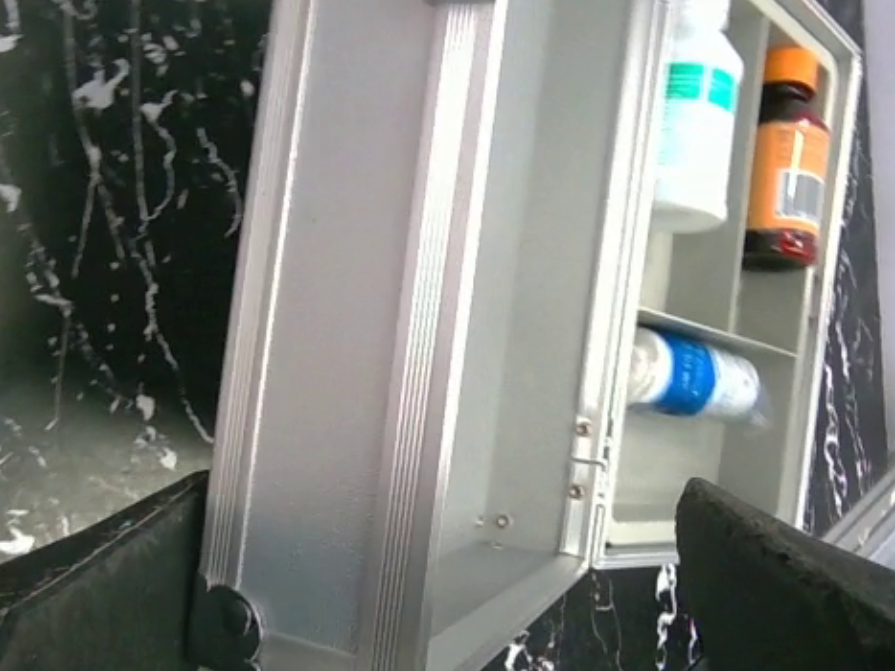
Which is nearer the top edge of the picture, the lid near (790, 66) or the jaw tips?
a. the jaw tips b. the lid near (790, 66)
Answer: b
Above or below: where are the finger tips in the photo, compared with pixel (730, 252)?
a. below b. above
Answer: a
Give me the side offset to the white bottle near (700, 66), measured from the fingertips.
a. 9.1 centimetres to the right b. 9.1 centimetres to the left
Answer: a
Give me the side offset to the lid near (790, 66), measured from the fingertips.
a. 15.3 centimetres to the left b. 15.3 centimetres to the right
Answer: b
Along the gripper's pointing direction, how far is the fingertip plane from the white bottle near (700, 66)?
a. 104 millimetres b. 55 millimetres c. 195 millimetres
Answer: c
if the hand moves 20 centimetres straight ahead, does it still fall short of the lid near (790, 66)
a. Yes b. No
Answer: a
